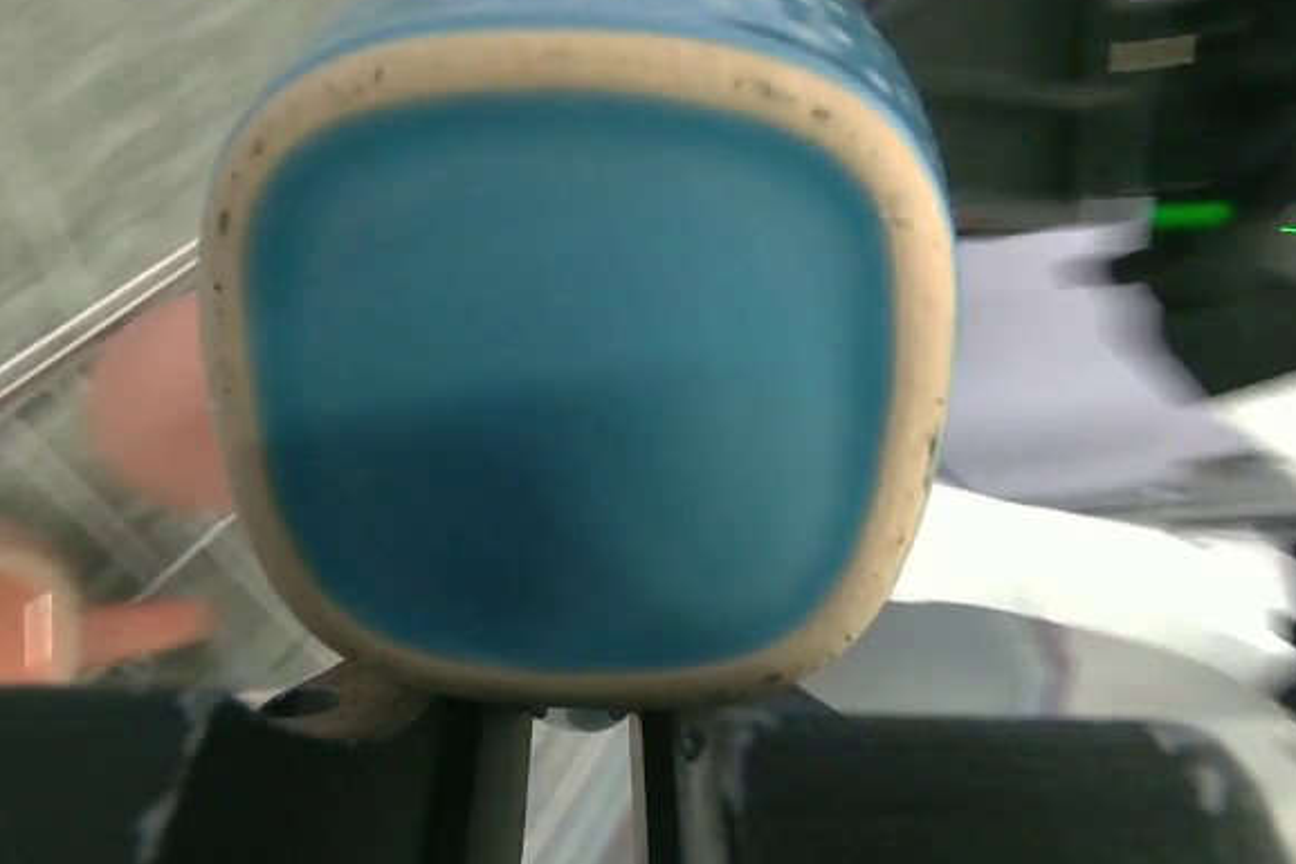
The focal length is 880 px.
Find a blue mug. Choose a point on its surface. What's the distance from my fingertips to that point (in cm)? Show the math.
Where the fingertips would meet: at (588, 543), depth ≈ 14.9 cm
Blue mug: at (578, 247), depth ≈ 6.2 cm
Ahead = object depth - fingertip depth = 6.2 - 14.9 = -8.7 cm
Right of the fingertips ≈ 0.3 cm
Down from the fingertips ≈ -3.1 cm
Distance = √(ahead² + right² + down²) = √((-8.7)² + 0.3² + (-3.1)²) = 9.2 cm
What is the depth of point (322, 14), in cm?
47.8
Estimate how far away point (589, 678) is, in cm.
7.4
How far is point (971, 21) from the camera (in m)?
0.164
